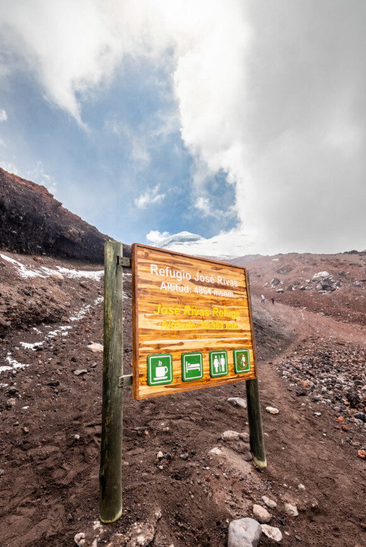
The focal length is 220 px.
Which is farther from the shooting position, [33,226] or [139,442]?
[33,226]

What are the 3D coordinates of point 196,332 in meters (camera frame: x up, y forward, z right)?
(-0.92, 3.30, 0.19)

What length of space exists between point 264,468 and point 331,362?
23.9ft

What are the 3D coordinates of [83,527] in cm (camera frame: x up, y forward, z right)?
(-297, 225, -116)

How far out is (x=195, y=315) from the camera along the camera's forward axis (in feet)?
11.0

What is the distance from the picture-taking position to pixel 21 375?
5.29 metres

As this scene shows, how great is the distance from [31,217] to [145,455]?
15.4 meters

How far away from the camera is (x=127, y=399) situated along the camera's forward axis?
17.2ft

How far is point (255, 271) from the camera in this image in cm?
4441

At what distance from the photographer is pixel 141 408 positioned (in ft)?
16.1

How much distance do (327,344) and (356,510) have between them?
10.6 metres

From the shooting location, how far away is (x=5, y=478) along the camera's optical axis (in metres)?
2.90

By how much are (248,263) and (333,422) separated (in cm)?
5405

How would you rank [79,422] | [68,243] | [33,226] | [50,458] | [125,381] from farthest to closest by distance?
[68,243] > [33,226] > [79,422] > [50,458] > [125,381]

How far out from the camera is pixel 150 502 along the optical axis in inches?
102

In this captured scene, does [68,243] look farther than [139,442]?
Yes

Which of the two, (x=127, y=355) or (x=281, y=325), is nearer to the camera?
(x=127, y=355)

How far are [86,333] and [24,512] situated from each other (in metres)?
6.12

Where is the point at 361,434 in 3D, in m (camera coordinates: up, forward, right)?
(-3.64, 4.88, 3.97)

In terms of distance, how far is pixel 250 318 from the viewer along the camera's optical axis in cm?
420

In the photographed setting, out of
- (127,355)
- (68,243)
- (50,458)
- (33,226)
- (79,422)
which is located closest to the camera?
(50,458)

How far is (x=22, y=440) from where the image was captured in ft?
11.8

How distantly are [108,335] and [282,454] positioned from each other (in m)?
4.08
